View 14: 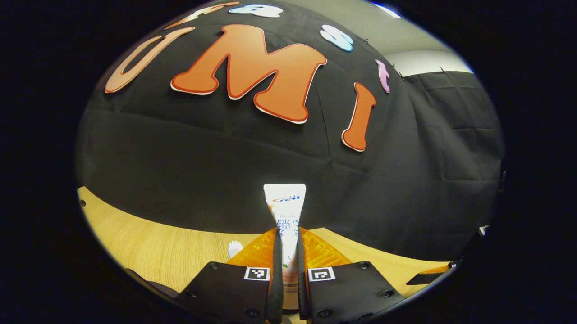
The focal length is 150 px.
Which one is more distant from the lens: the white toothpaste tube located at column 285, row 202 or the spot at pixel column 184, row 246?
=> the spot at pixel column 184, row 246
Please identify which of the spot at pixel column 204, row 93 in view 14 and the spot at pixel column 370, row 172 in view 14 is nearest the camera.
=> the spot at pixel column 204, row 93 in view 14
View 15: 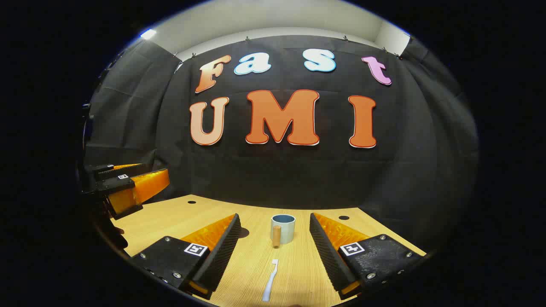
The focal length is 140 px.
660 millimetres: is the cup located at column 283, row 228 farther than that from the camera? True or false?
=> false
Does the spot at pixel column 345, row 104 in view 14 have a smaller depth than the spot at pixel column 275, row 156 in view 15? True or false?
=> true
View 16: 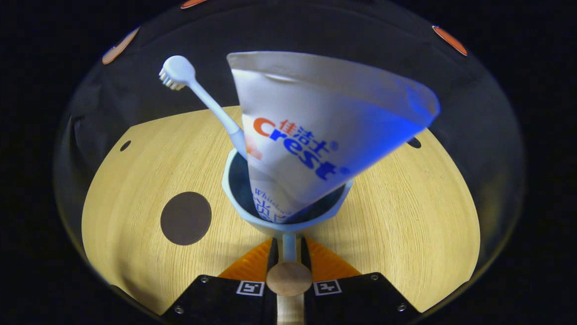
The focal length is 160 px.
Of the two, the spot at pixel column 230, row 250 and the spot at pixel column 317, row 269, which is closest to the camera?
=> the spot at pixel column 317, row 269
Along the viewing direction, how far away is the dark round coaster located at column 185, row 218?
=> 157 millimetres
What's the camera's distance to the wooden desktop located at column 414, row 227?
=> 146 millimetres
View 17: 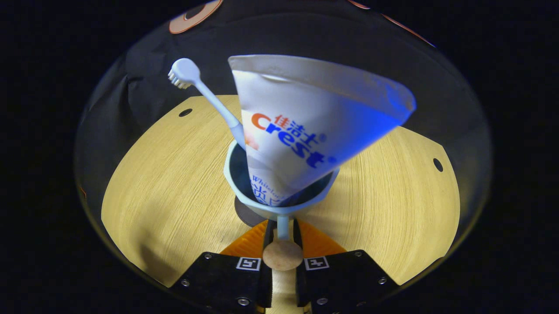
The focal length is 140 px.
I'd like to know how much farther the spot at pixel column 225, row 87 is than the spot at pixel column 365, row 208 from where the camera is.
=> 283 millimetres
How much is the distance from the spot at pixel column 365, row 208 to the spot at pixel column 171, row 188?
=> 347 millimetres
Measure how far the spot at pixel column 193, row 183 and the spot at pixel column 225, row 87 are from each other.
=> 468 millimetres
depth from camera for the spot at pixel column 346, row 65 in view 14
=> 441 millimetres
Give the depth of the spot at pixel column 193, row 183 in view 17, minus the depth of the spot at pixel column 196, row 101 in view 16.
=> -105 millimetres
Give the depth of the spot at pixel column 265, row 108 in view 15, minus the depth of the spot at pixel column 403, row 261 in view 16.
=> 477 millimetres
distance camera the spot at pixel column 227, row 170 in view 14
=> 338 millimetres
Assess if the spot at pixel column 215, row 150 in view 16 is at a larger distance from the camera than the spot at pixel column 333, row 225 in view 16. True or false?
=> true
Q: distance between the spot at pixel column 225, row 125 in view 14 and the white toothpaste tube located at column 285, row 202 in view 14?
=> 268 millimetres
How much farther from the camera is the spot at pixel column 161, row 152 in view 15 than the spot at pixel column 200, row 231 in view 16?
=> 465 millimetres
